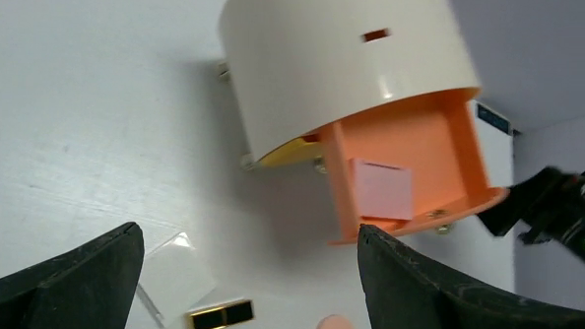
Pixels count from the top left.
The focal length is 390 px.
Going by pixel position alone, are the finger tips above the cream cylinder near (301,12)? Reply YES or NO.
NO.
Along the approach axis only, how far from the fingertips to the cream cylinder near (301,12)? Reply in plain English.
Around 238 mm forward.
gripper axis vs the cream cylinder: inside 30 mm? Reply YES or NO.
NO
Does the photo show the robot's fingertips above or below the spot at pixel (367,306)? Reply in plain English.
The robot's fingertips appear above the spot at pixel (367,306) in the photo.
